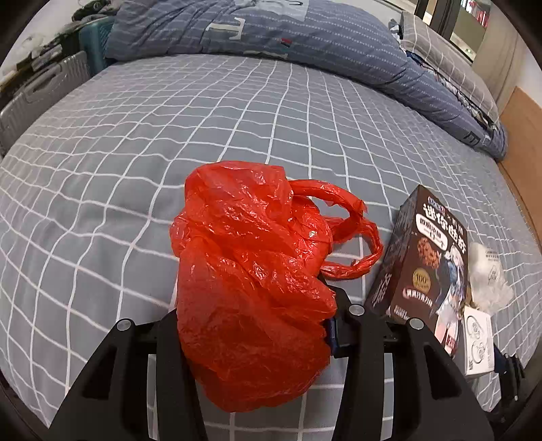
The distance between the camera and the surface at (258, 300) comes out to 71 mm.
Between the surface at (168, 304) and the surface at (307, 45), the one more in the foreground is the surface at (168, 304).
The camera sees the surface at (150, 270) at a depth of 134 mm.
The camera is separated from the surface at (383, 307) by 116 mm.
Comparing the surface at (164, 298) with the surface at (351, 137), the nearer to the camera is the surface at (164, 298).
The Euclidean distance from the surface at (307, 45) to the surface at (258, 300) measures 710 mm.
